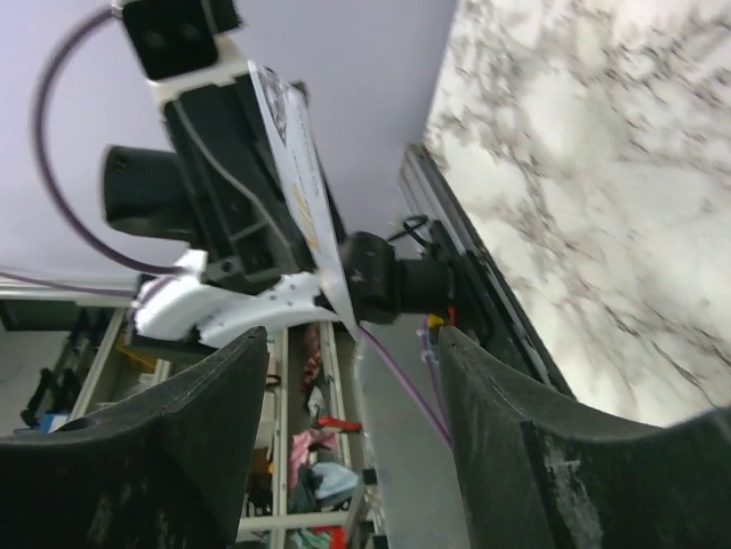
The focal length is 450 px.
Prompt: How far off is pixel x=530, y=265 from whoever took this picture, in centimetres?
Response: 36.8

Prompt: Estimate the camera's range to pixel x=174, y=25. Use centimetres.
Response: 21.3

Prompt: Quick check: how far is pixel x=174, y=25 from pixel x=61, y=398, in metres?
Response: 2.711

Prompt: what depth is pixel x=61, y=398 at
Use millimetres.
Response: 2324

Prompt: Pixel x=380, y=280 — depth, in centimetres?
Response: 45.1

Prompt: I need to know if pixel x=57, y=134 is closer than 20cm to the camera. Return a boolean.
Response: False

